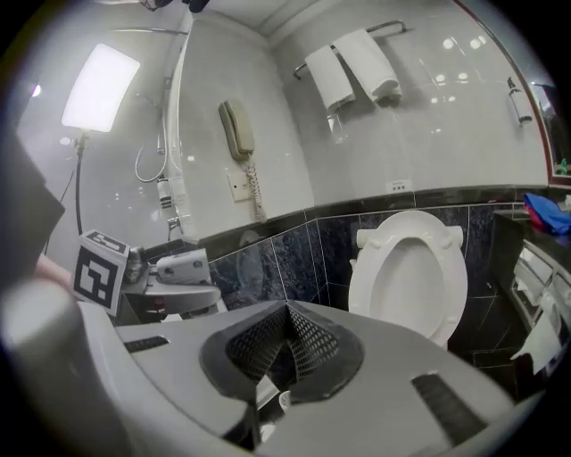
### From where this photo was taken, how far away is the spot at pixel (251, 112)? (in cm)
About 42.9 cm

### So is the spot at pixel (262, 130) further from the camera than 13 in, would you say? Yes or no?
Yes

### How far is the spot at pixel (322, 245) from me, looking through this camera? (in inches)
About 29.4 in

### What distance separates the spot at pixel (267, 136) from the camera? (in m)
About 0.487 m

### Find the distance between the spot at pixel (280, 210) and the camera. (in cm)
About 52.8 cm

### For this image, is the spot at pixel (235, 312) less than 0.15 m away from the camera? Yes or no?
Yes

